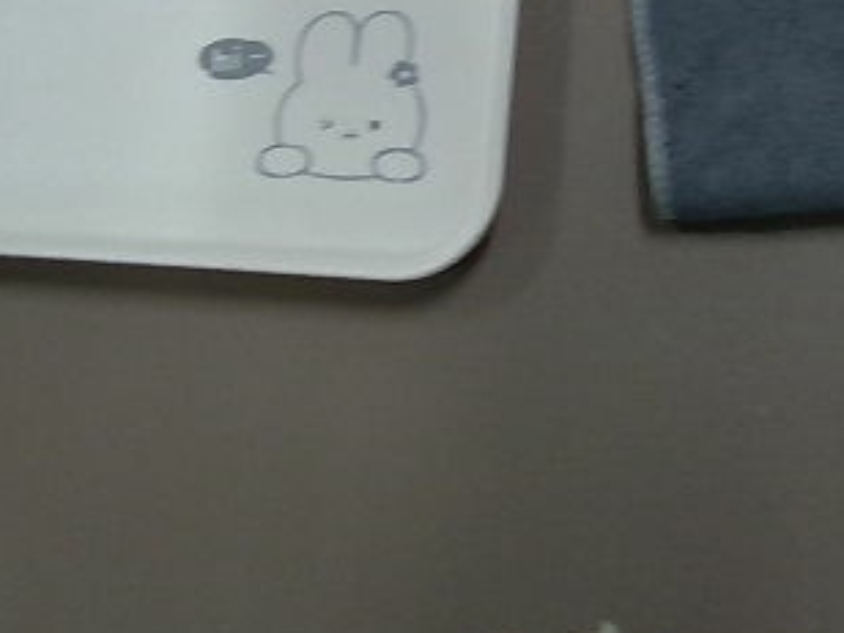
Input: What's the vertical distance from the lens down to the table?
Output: 39.7 cm.
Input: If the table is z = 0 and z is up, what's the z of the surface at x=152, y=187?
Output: 0.0 cm.
